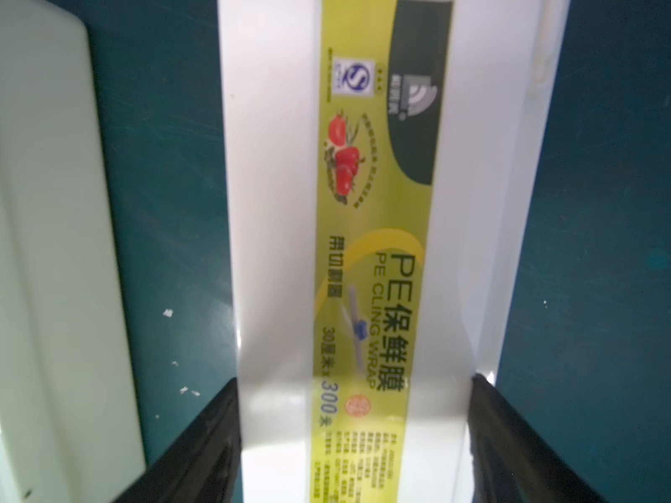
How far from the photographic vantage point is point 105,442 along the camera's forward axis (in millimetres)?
191

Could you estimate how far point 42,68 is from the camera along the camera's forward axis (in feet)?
0.425

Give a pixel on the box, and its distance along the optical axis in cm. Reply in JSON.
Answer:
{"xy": [272, 217], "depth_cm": 7.8}

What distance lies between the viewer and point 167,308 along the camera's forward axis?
18.7 centimetres

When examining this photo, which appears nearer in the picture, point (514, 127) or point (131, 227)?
point (514, 127)

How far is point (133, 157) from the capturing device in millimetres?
165

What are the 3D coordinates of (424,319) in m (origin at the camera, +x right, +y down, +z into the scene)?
(0.027, 0.019, 0.084)

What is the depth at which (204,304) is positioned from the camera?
0.599 ft

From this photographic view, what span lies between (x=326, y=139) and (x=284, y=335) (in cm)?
5.3

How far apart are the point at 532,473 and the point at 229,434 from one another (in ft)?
0.252

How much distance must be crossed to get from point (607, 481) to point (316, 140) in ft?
0.920

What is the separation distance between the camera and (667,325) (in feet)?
0.516

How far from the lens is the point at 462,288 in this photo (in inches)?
3.24

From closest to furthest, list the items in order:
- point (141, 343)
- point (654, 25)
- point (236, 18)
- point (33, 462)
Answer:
point (236, 18) < point (654, 25) < point (33, 462) < point (141, 343)

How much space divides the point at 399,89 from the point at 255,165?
0.040m

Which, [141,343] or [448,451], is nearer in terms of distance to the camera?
[448,451]

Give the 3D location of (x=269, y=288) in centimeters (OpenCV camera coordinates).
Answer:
(-1.9, 1.0, 8.3)

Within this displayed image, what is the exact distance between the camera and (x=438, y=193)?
73mm
